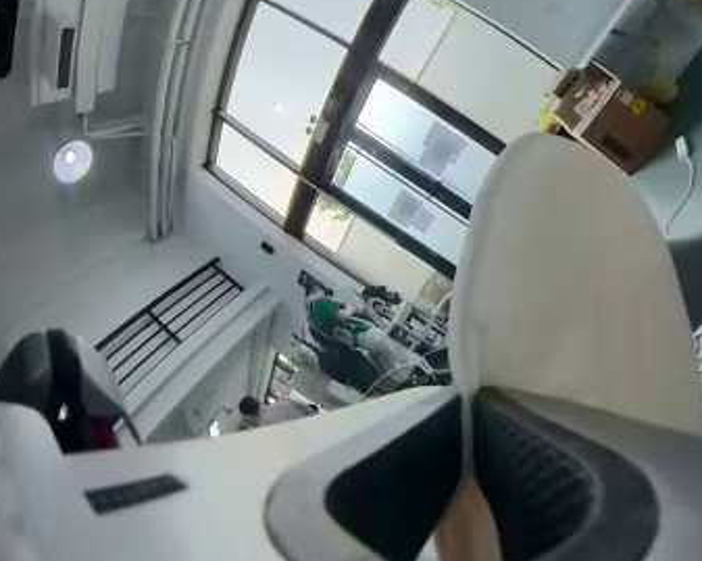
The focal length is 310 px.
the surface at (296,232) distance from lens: 4.28 m
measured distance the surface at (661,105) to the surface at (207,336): 5.26 m
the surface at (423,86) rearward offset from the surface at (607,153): 1.27 m
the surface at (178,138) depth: 4.01 m
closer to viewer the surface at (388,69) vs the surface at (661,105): the surface at (661,105)
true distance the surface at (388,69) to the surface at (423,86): 0.41 m
